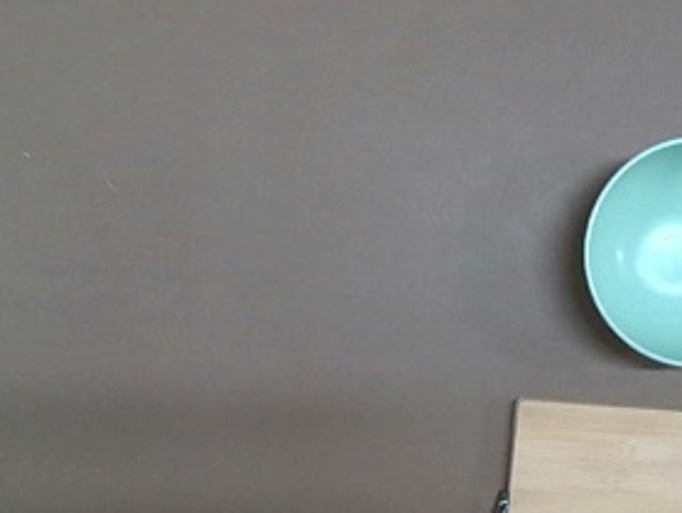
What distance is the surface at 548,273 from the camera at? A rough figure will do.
roughly 59 cm
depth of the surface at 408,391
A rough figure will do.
roughly 59 cm
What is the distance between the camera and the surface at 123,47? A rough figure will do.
roughly 61 cm
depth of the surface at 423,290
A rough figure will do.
roughly 59 cm
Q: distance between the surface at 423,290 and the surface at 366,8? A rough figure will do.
roughly 18 cm
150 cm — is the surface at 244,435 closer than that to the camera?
yes
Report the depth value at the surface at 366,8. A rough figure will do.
roughly 60 cm
